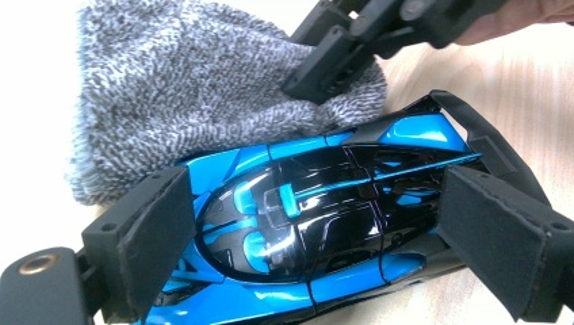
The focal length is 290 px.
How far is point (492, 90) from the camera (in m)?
0.180
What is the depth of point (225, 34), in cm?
11.7
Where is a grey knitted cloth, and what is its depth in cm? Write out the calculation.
Position in the image: (188, 64)
Edges: (80, 102), (383, 102)
Span in the image = 383 − 80 = 303 px
Actual span ≈ 12.1 cm
Depth = focal length × actual span / span in the image = 290 × 12.1 / 303 = 11.6 cm
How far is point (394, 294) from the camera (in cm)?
11.2
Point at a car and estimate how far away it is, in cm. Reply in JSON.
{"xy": [317, 239], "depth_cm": 9.2}
